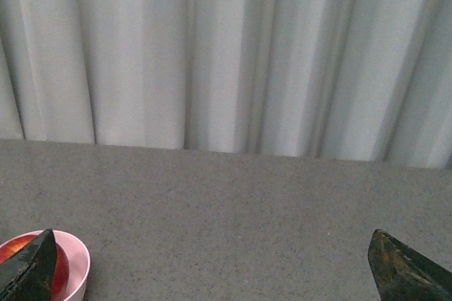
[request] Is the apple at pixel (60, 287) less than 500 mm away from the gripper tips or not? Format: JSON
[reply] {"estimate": true}
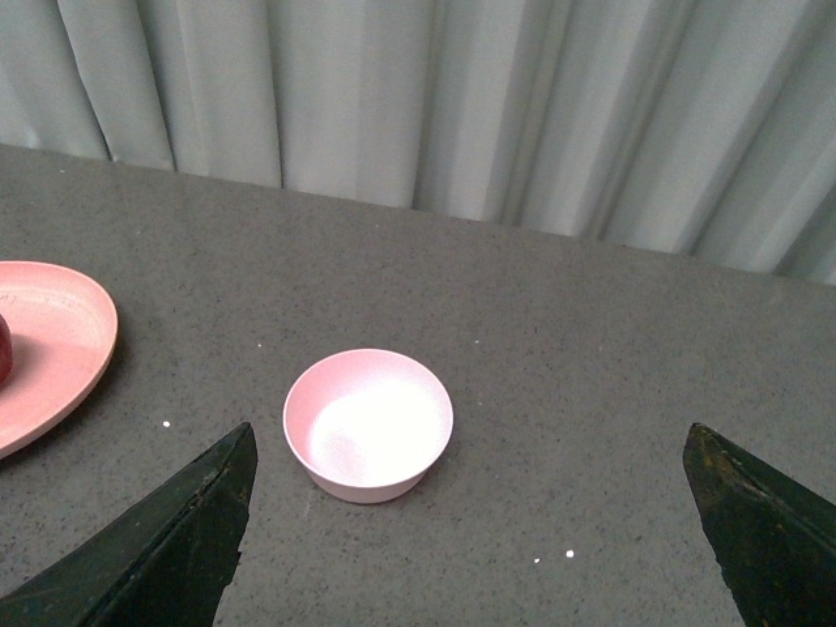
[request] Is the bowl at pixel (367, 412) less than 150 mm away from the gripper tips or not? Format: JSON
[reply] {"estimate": false}
